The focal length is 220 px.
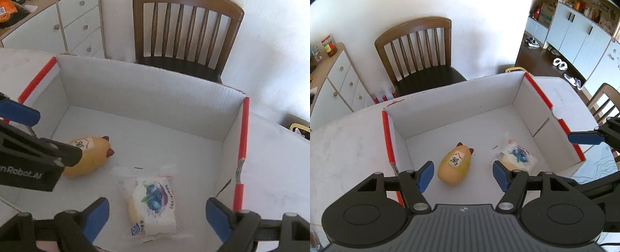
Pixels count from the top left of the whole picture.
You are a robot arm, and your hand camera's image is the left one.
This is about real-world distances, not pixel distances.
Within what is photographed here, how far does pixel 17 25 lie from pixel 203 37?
2.429ft

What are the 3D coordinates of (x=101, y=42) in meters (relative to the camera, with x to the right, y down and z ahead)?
(-0.294, -0.468, 1.110)

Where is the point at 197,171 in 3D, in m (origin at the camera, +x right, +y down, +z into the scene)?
(0.060, 0.064, 0.298)

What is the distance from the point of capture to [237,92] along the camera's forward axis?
9.69 inches

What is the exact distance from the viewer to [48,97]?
0.289m

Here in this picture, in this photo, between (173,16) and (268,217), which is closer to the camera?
(268,217)

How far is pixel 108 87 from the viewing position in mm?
307

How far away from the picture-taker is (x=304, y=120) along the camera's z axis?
101.5cm

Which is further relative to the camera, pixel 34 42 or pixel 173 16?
pixel 173 16

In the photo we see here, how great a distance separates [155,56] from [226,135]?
78.4cm

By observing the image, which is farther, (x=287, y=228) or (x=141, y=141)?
(x=141, y=141)

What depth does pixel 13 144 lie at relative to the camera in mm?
90

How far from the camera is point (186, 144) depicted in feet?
1.063

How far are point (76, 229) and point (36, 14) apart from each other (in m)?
0.794

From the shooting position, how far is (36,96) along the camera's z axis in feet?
0.851

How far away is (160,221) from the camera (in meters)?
0.212

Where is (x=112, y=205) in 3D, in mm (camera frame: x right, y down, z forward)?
(-55, 102, 262)

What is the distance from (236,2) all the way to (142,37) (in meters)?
0.438

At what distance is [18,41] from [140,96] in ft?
1.878

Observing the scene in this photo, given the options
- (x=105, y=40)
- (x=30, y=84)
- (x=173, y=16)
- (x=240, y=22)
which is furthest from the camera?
(x=105, y=40)

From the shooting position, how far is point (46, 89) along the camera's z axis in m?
0.279

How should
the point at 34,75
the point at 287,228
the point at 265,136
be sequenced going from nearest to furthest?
1. the point at 287,228
2. the point at 265,136
3. the point at 34,75

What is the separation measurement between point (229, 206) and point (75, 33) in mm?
952
